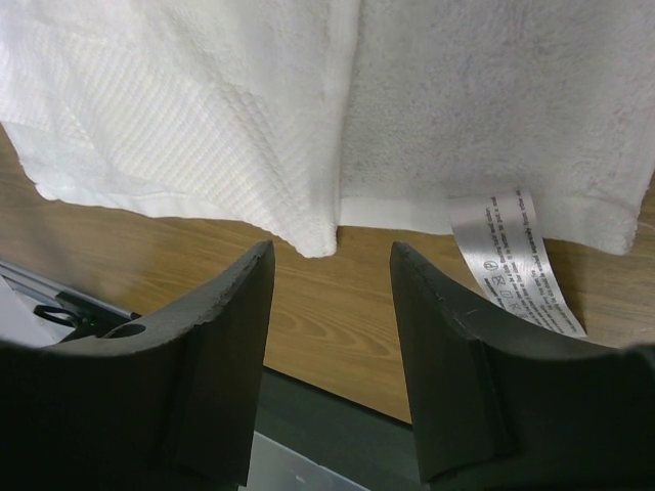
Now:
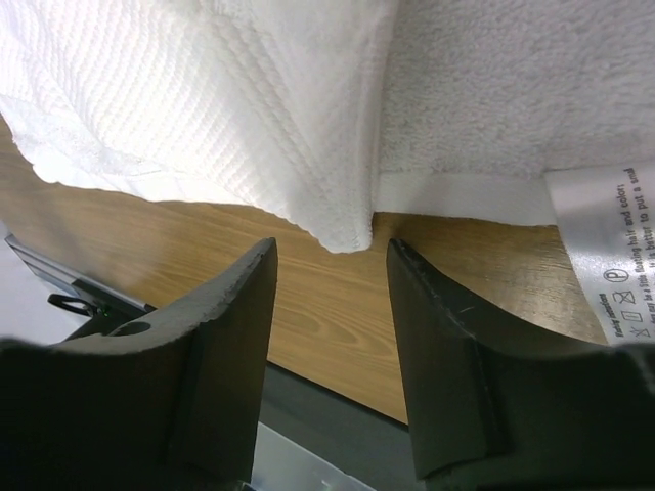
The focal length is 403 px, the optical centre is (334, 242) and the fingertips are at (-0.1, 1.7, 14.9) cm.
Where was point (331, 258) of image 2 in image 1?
[305, 263]
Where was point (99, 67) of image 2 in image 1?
[120, 109]
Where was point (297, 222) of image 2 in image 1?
[278, 234]
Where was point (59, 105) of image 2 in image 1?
[76, 136]
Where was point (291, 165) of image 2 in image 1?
[275, 190]
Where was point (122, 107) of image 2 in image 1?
[136, 141]
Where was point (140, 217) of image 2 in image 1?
[137, 231]
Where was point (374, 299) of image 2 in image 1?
[340, 296]
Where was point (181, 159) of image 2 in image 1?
[184, 182]
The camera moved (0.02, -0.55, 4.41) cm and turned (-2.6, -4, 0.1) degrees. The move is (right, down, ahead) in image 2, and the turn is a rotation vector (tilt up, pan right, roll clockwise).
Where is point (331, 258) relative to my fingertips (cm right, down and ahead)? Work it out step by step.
Same point in image 1: (305, 263)
Lens distortion: small
With the camera's turn undone = (305, 263) rotated by (2.6, 4, -0.1) degrees = (333, 245)
Parallax in y = 245 - 258 = -13 px
Pixels from centre = 245 - 242 = 3 px
Depth = (focal length * move down - pixels from centre * move ahead) / parallax = (403 * (-0.55) - 3 * 4.41) / (-13) = (-221.65 - 13.23) / (-13) = -234.88 / (-13) = 18.1 cm
Right of the camera = (x - centre x) * depth / focal length = (331 - 334) * 18.1 / 403 = -0.1 cm
Down from the camera = (y - centre y) * depth / focal length = (258 - 242) * 18.1 / 403 = 0.7 cm
Offset = (right, down, depth) - fingertips = (-0.1, 0.7, 18.1) - (-0.1, 1.7, 14.9) = (0.0, -1.0, 3.2) cm
Would closing now pinch that exact spot? no
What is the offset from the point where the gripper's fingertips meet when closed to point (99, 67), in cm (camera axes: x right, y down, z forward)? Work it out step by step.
Same point in image 1: (120, 109)
Lens distortion: small
With the camera's turn undone = (120, 109) rotated by (2.6, 4, -0.1) degrees = (152, 94)
Parallax in x = 152 - 99 = 53 px
Pixels from centre = 152 - 334 = -182 px
Depth = (focal length * move right - pixels from centre * move ahead) / parallax = (403 * 0.02 - (-182) * 4.41) / 53 = (8.06 - (-802.62)) / 53 = 810.68 / 53 = 15.3 cm
Right of the camera ≈ -9.1 cm
Down from the camera ≈ -6.7 cm
Offset = (right, down, depth) - fingertips = (-9.1, -6.7, 15.3) - (-0.1, 1.7, 14.9) = (-9.0, -8.4, 0.4) cm
Would closing now pinch that exact spot? no
